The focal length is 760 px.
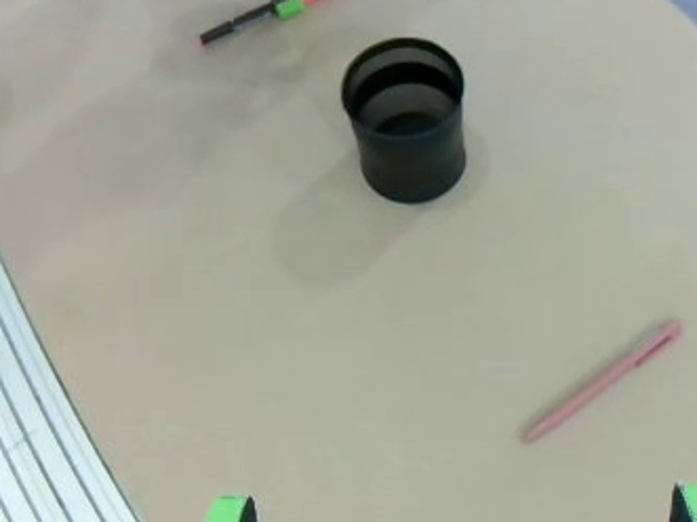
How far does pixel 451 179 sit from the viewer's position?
567 millimetres

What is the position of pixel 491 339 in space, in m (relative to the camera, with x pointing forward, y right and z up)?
(0.532, 0.100, -0.056)

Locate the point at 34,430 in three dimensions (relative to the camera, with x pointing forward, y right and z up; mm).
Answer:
(704, -313, -162)

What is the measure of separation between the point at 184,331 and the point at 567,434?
29.0cm

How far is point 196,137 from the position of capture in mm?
634

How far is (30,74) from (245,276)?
326 millimetres

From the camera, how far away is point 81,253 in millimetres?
612

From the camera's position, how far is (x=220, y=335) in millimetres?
566

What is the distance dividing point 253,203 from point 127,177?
0.119 meters

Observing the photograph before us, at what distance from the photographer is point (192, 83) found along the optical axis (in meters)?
0.657

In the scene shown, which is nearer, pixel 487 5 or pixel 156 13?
pixel 487 5

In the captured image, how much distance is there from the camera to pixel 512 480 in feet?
1.615

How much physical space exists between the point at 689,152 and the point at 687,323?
143 mm

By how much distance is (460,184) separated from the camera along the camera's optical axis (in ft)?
1.905

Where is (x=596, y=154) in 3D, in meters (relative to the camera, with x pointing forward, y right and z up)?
(0.571, 0.191, 0.084)

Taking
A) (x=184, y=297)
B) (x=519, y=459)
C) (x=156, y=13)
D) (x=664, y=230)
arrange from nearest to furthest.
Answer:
(x=519, y=459), (x=664, y=230), (x=184, y=297), (x=156, y=13)

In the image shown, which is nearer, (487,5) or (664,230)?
(664,230)

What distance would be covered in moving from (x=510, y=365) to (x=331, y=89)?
0.895 feet

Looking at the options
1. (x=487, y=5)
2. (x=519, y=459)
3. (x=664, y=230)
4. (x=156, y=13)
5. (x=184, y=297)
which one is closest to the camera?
(x=519, y=459)

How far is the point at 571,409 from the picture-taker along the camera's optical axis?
499mm

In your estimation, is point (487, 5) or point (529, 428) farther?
point (487, 5)

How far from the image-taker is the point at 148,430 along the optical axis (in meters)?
0.547

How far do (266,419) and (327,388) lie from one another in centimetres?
4.9
